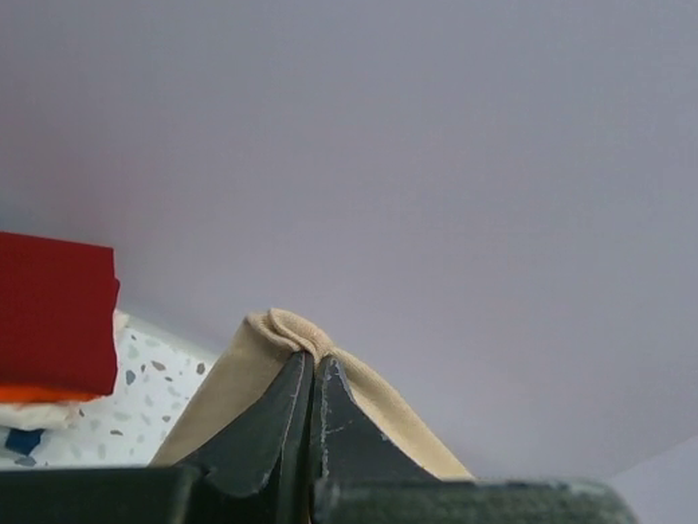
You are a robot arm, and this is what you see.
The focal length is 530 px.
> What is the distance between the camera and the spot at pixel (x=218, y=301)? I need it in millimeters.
711 mm
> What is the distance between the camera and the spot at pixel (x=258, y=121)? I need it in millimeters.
556 mm
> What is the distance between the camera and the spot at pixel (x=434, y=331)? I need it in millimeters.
739 mm
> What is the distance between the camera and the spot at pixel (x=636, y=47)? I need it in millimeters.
506 mm
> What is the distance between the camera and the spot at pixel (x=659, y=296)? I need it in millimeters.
694 mm
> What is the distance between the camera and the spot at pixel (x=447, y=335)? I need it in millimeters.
742 mm
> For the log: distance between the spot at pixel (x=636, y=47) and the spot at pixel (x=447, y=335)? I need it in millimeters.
412 mm
